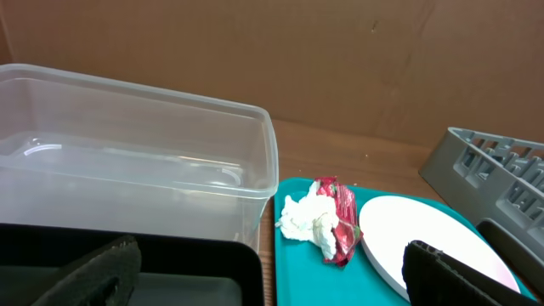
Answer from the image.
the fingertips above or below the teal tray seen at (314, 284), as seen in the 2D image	above
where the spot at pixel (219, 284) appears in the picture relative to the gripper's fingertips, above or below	below
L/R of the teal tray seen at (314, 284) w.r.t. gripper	right
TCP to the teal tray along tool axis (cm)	12.3
